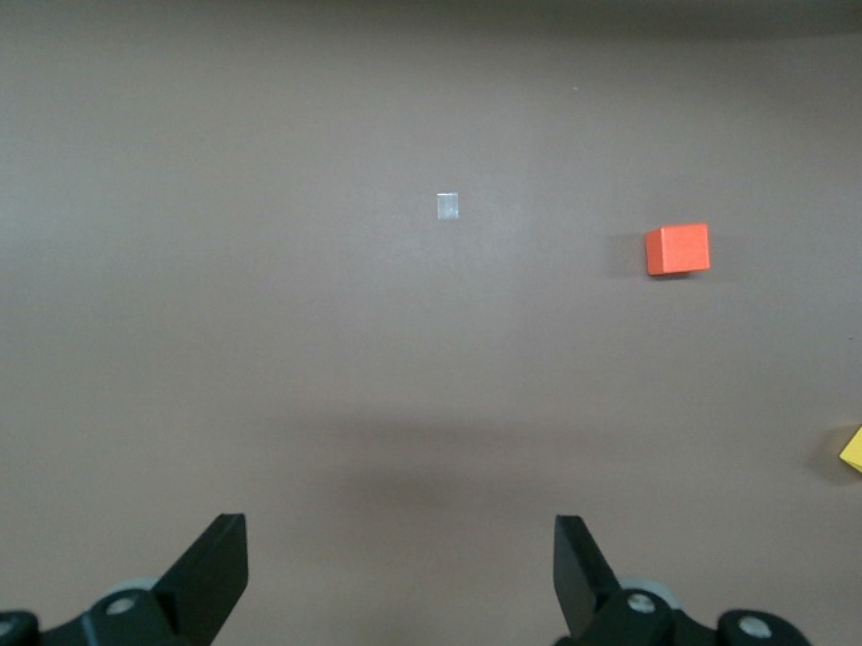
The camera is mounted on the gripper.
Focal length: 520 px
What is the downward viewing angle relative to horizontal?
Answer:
86°
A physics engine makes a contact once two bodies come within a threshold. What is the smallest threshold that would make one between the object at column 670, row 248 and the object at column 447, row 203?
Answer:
0.21 m
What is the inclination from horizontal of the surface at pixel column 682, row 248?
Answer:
1°
